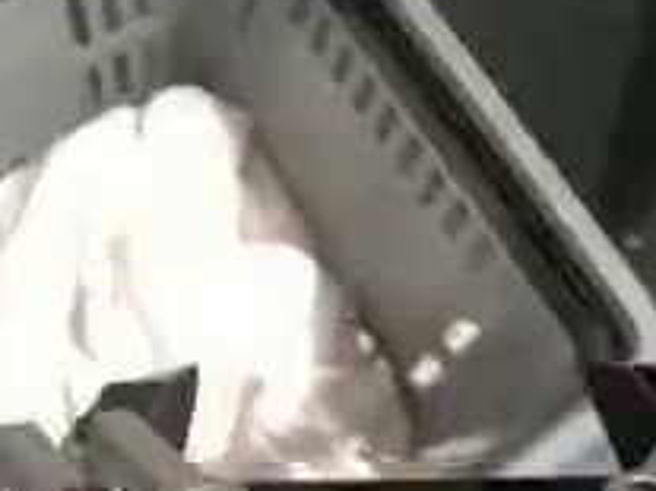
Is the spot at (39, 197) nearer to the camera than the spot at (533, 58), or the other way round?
the spot at (39, 197)

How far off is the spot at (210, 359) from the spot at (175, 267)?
4.7 cm

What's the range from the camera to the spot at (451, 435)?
49.5 cm

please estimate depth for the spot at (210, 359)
48.5 cm

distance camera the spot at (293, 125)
51.4 cm

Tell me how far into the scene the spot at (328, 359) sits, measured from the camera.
50.2 cm

